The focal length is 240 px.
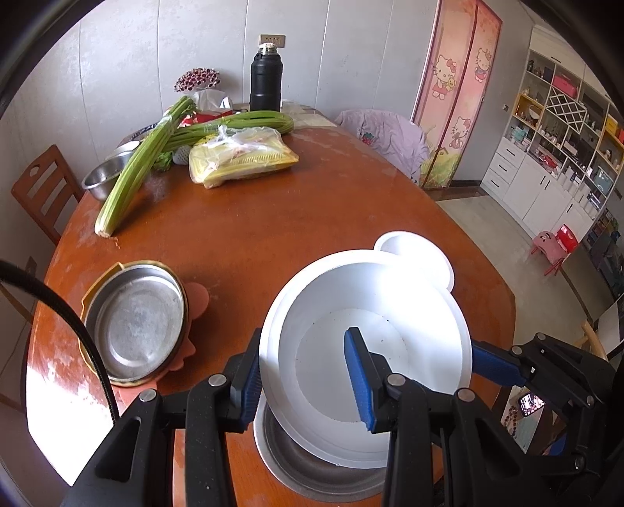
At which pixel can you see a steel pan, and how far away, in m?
[137, 324], 0.208 m

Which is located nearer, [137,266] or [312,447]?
[312,447]

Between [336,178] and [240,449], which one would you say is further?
[336,178]

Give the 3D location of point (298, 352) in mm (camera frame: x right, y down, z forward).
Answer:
(-6, 45, 130)

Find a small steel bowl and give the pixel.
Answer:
(101, 176)

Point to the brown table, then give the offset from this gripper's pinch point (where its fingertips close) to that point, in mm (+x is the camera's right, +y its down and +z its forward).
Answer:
[312, 218], offset (5, -120, 246)

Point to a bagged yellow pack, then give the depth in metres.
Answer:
[242,156], 0.402 metres

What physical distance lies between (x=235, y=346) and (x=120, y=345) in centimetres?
13.4

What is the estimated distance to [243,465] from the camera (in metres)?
0.16

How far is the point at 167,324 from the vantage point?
0.697 ft

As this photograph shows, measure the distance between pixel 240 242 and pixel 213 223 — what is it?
0.216 feet

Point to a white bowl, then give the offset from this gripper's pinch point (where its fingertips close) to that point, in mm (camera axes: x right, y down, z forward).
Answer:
[374,296], offset (40, -20, 12)

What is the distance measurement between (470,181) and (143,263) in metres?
3.08

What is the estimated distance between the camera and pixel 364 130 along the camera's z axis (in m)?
1.13

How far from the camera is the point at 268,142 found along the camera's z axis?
1.487 feet

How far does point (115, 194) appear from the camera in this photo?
298 millimetres

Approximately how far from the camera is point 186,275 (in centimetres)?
28.5

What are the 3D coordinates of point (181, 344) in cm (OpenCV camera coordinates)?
(-12.3, 6.9, 19.8)

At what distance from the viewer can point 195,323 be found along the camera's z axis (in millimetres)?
246

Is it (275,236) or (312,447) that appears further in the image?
(275,236)

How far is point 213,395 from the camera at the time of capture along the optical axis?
6.8 centimetres

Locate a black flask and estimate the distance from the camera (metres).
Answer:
[265,78], 0.539 metres

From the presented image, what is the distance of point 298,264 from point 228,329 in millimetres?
123
